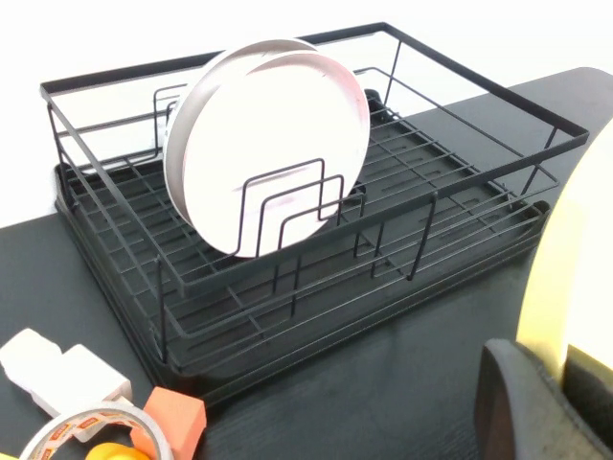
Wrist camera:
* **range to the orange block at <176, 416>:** 382 mm
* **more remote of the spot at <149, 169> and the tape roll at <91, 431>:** The spot at <149, 169>
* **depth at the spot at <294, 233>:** 551 mm
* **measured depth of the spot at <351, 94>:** 524 mm
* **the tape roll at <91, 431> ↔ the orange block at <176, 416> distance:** 64 mm
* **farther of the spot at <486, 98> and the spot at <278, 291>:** The spot at <486, 98>
